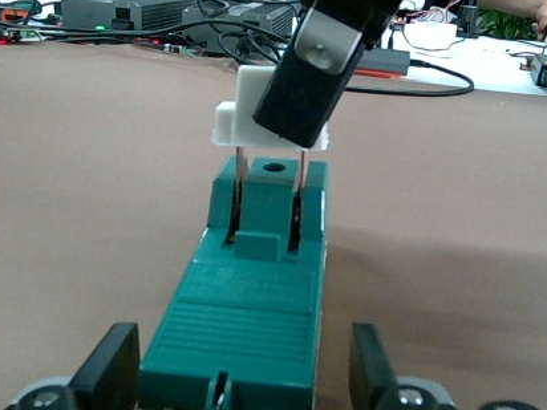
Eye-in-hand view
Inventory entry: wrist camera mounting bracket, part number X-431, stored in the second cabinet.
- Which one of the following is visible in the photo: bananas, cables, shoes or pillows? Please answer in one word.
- Cables
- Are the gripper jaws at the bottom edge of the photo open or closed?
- Open
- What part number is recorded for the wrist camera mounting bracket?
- The recorded part number is X-431.
- Depth order question: does the point at [138, 357] come after the point at [16, 279] going away from the camera?
- no
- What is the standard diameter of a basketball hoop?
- 18 inches (about 46 cm)
- Can you tell how far the spot at [243, 332] is from the camera?
- 14.1 centimeters
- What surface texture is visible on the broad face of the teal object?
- Fine parallel ridges
- Between the point at [251, 60] and the point at [170, 284], which is further from where the shot was taken?
- the point at [251, 60]
